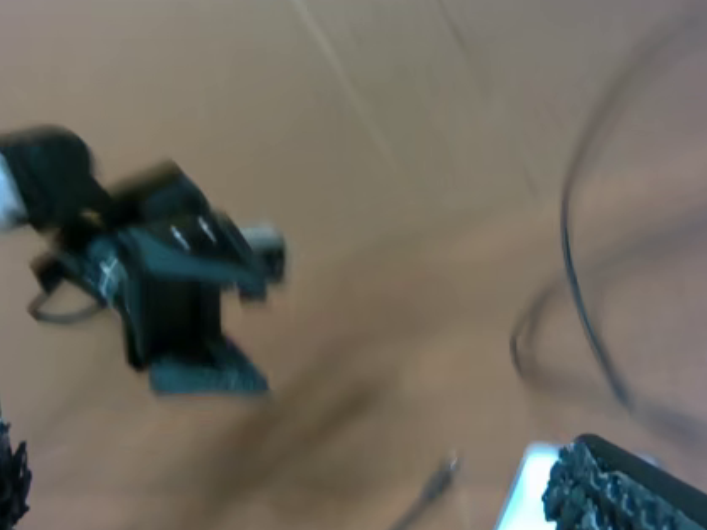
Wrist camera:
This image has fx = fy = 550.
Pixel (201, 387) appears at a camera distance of 14 inches.
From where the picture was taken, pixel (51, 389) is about 38 inches away.
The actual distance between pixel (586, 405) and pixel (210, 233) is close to 10 inches.
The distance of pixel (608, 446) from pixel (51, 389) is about 43 inches.
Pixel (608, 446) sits 4 inches from the camera.
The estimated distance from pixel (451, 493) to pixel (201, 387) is 7 inches.
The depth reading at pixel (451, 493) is 14 inches.
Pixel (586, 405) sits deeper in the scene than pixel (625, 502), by 11 inches.
